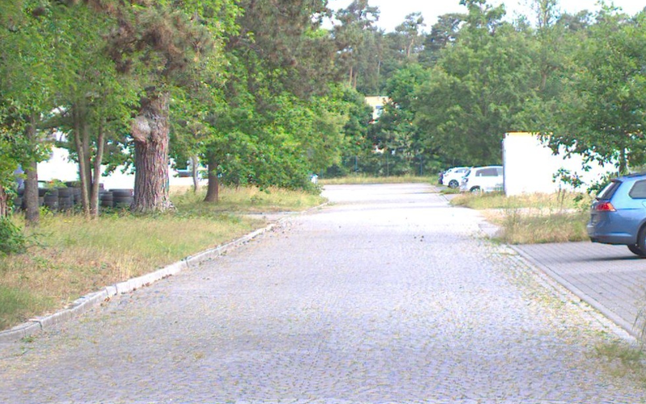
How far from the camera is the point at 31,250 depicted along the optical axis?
33.1 m

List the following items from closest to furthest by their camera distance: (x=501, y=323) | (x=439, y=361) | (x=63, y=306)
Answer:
(x=439, y=361), (x=501, y=323), (x=63, y=306)

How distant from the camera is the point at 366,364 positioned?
1775cm

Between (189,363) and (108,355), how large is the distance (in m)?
1.55

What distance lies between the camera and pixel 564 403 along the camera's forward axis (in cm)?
1470

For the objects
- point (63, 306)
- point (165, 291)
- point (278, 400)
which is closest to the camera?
point (278, 400)

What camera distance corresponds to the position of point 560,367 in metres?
17.4

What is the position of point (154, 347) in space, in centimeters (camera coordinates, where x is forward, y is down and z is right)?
(2015, 128, -149)

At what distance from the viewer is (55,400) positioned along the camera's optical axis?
1558 cm

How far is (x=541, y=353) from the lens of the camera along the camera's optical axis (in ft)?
61.6

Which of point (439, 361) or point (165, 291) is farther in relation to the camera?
point (165, 291)

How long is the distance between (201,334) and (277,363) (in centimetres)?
383

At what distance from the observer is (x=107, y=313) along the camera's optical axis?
26.5m

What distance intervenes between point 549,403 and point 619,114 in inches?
1395

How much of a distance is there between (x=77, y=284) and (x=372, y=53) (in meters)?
39.3

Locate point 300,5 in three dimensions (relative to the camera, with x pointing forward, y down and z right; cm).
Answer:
(5289, -455, -53)

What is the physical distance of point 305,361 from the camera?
59.0 ft

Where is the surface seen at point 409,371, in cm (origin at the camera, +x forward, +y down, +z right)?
(1709, 127, 65)

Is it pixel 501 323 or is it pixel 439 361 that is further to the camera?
pixel 501 323

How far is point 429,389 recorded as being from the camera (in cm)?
1566

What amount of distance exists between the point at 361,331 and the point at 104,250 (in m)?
14.2

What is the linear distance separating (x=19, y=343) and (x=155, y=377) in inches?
193
